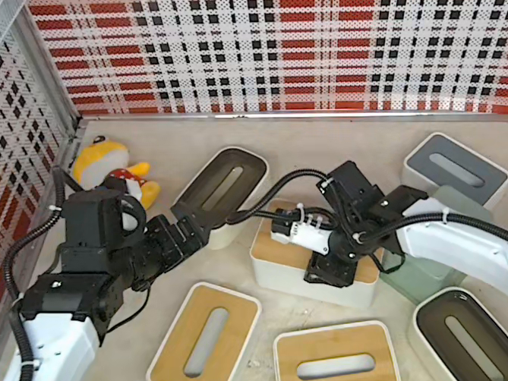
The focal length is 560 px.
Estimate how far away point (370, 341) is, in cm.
85.6
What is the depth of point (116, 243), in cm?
63.3
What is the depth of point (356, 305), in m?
0.95
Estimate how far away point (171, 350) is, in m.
0.85
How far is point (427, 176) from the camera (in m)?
1.06
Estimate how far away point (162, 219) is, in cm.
71.2
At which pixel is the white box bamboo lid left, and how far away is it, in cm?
(199, 359), 88.6 cm
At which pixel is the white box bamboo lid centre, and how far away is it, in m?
(355, 364), 0.862 m
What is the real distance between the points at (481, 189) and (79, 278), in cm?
72.6
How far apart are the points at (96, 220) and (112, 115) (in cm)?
74.5
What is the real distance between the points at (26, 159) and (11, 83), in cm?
15.3
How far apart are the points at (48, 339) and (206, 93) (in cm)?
80.7
